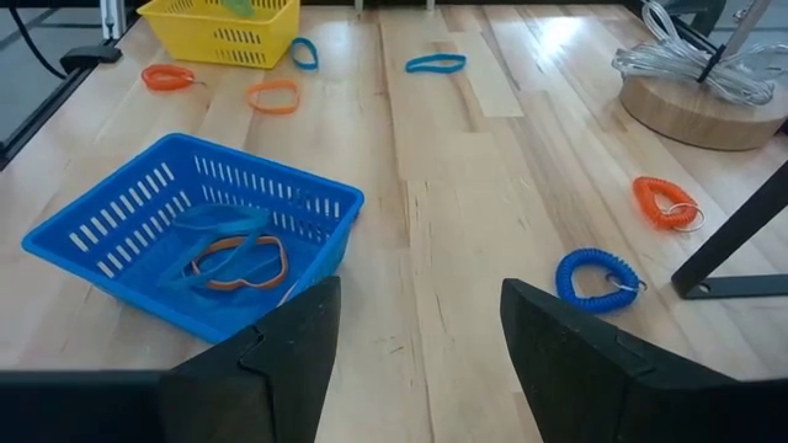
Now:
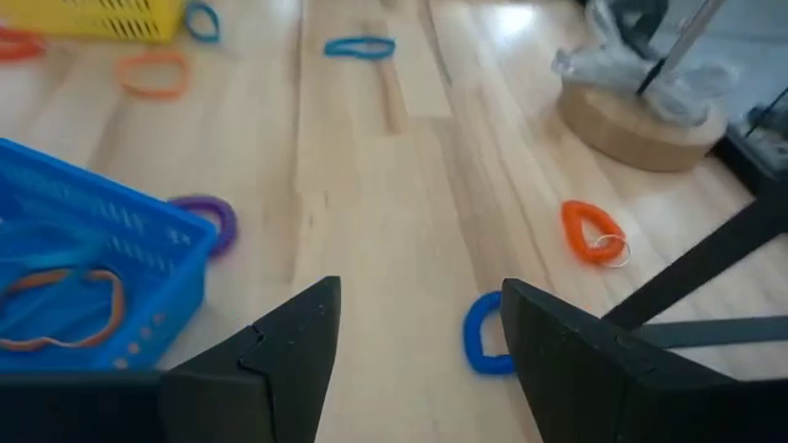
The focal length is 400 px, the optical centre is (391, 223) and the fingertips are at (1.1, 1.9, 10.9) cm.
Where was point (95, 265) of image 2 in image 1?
[262, 233]
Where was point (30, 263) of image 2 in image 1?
[220, 229]
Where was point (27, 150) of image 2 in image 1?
[207, 143]
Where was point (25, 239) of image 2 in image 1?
[210, 214]
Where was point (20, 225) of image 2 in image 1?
[204, 206]
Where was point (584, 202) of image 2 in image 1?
[654, 177]
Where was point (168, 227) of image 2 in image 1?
[323, 196]
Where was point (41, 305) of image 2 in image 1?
[232, 259]
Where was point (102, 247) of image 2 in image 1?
[266, 220]
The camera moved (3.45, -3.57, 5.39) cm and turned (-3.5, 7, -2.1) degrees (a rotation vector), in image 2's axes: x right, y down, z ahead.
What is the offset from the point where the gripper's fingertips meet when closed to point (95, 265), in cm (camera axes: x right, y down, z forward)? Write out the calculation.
In image 1: (262, 233)
Lens distortion: small
Corrected for the turn = (262, 233) rotated by (3.5, -7, 2.1) degrees = (206, 203)
Disparity in x = 206 - 95 = 111 px
Pixels from centre = 206 - 391 = -185 px
Depth = (focal length * move right - pixels from centre * move ahead) / disparity = (400 * 3.45 - (-185) * 5.39) / 111 = (1380 - (-997.15)) / 111 = 2377.15 / 111 = 21.4 cm
Right of the camera ≈ -16.0 cm
Down from the camera ≈ 2.3 cm
Offset = (right, down, depth) - fingertips = (-16.0, 2.3, 21.4) - (1.1, 1.9, 10.9) = (-17.1, 0.4, 10.5) cm
If I closed now, would that point be between the fingertips? no
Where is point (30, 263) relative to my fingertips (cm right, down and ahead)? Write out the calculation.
In image 1: (220, 229)
Lens distortion: small
Corrected for the turn = (220, 229) rotated by (3.5, -7, 2.1) degrees = (159, 197)
Disparity in x = 159 - 30 = 129 px
Pixels from centre = 159 - 391 = -232 px
Depth = (focal length * move right - pixels from centre * move ahead) / disparity = (400 * 3.45 - (-232) * 5.39) / 129 = (1380 - (-1250.48)) / 129 = 2630.48 / 129 = 20.4 cm
Right of the camera ≈ -18.7 cm
Down from the camera ≈ 2.1 cm
Offset = (right, down, depth) - fingertips = (-18.7, 2.1, 20.4) - (1.1, 1.9, 10.9) = (-19.8, 0.2, 9.5) cm
If I closed now, would that point be between the fingertips? no
